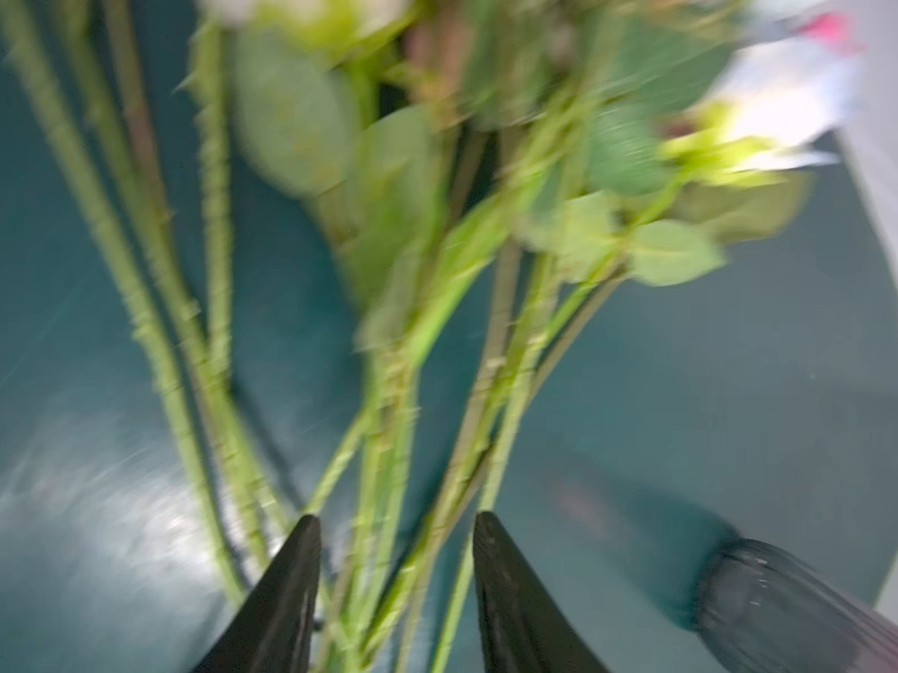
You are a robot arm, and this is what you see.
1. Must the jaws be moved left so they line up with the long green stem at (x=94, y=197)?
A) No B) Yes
B
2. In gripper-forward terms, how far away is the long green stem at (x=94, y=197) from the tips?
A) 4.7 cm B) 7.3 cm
B
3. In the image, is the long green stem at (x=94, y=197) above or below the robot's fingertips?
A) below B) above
B
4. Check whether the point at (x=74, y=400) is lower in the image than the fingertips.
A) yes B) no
B
